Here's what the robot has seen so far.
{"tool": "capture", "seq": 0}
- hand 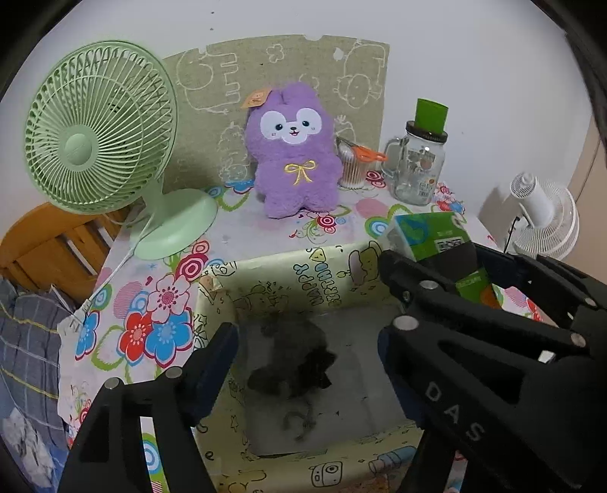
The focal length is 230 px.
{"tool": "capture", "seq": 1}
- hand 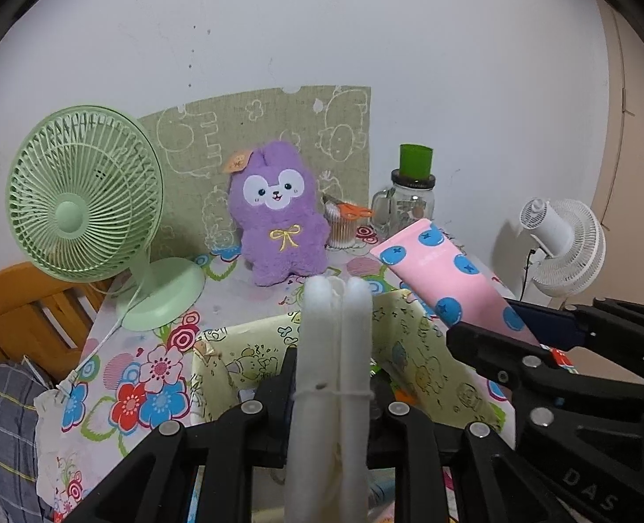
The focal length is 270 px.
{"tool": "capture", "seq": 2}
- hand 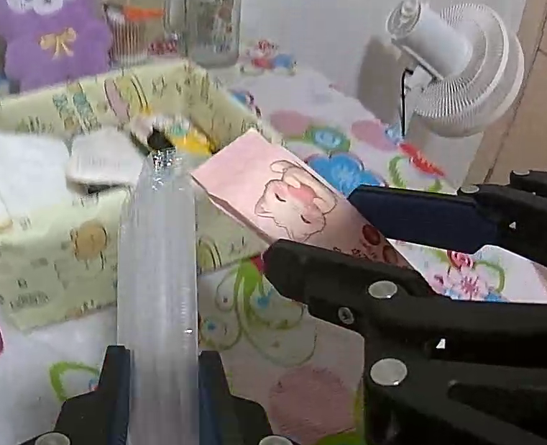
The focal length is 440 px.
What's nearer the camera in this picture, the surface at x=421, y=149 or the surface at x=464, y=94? The surface at x=464, y=94.
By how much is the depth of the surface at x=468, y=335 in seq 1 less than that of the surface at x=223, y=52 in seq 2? 46.6cm.
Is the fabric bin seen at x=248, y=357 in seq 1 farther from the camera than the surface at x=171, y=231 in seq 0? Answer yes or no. No.
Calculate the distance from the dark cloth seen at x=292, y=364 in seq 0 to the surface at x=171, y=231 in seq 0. 27.3cm.
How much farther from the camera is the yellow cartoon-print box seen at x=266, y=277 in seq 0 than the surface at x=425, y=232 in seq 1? 2.7cm.
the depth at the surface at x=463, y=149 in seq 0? 44.0cm.
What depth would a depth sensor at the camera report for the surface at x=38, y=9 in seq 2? 42.6cm.
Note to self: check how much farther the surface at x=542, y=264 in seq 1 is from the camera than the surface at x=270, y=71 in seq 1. 19.7cm.
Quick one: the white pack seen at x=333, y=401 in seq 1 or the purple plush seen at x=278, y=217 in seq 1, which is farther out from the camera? The purple plush.
